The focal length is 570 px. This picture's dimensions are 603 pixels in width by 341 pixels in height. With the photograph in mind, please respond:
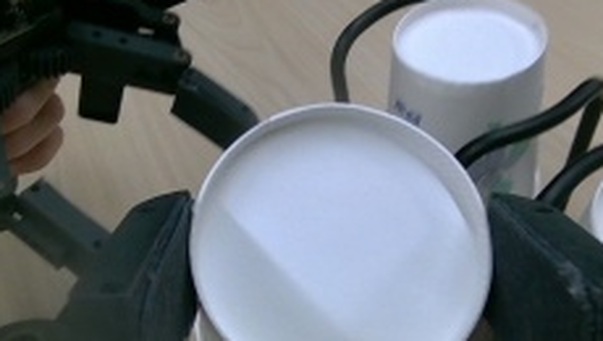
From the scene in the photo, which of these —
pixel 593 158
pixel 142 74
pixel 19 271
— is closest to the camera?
pixel 593 158

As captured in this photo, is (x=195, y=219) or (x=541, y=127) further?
(x=541, y=127)

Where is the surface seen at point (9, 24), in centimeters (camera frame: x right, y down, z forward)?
(-10.3, -5.1, 20.0)

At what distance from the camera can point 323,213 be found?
9.2 cm

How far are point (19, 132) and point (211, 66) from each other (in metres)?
0.23

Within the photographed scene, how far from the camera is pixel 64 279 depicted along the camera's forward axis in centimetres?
33.3

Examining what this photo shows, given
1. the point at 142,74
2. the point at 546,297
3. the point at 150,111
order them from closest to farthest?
the point at 546,297
the point at 142,74
the point at 150,111

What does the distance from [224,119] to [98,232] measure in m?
0.08

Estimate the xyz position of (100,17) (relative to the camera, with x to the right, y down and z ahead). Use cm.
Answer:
(-8.2, -6.2, 23.3)

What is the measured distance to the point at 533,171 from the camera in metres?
0.24

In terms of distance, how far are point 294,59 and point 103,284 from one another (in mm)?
381

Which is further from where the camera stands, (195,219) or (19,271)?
(19,271)

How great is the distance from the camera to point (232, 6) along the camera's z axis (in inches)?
19.74

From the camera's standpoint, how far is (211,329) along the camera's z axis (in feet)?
0.28

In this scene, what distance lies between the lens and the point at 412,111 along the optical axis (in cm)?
21.0

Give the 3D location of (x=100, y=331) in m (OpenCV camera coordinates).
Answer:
(-0.024, 0.019, 0.067)

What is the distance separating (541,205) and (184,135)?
0.33 meters

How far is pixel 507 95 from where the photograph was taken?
0.641 ft

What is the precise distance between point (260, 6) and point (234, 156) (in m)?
0.42

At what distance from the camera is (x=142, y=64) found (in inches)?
8.98

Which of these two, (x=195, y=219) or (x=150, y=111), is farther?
(x=150, y=111)

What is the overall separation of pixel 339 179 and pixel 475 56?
12.5cm

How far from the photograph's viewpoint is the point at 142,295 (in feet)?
0.23
